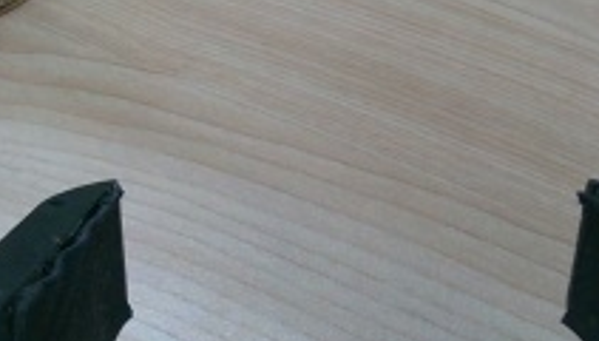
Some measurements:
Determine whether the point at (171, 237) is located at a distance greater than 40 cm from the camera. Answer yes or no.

No

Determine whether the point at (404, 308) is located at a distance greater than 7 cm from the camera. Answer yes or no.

Yes

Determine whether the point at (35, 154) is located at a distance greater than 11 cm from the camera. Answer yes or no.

Yes

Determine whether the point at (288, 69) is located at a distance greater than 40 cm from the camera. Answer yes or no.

No

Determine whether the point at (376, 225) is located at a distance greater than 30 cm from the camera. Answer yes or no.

No

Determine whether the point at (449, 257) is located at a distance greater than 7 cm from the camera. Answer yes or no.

Yes

